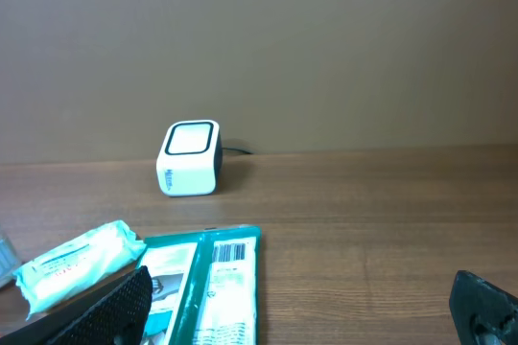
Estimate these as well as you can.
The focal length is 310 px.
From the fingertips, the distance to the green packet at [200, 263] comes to 268 mm.
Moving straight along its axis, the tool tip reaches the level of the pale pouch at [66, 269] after 174 mm.
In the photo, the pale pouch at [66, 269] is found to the left of the gripper.
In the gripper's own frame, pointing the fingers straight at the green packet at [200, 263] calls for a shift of 109 mm left and 156 mm down.
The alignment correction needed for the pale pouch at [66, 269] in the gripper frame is 244 mm left and 154 mm down.
